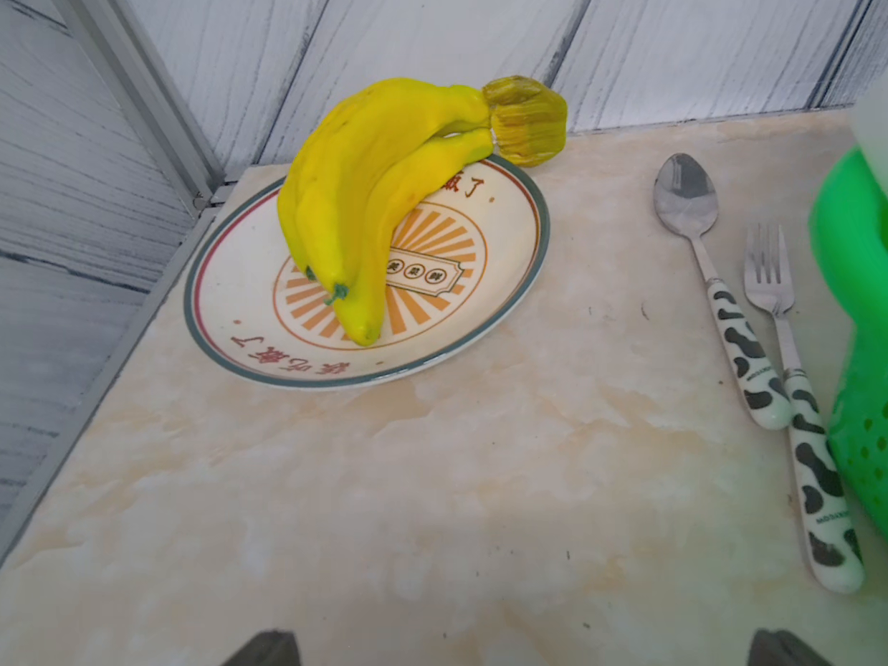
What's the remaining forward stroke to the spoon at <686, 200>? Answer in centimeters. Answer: That'd be 22.3 centimeters.
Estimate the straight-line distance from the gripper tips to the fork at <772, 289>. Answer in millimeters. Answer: About 211 millimeters from the fork at <772, 289>.
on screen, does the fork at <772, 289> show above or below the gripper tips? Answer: The fork at <772, 289> appears above the gripper tips in the camera image.
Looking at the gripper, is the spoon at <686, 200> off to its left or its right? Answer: My answer: right.
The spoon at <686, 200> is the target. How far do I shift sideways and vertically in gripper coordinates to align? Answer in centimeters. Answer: It's 10.1 centimeters to the right and 4.6 centimeters up.
